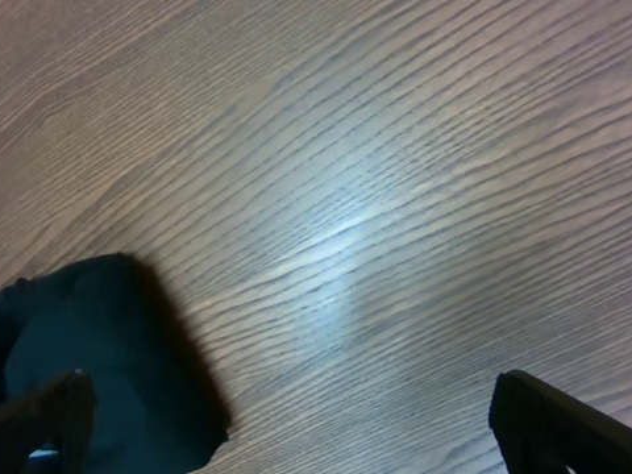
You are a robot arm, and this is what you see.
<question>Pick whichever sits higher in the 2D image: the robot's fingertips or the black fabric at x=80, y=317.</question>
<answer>the black fabric at x=80, y=317</answer>
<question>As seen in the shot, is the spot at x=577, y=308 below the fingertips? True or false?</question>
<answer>false</answer>
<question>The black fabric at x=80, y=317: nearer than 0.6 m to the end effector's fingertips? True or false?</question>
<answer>true</answer>
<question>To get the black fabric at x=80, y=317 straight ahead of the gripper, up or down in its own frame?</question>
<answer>down</answer>
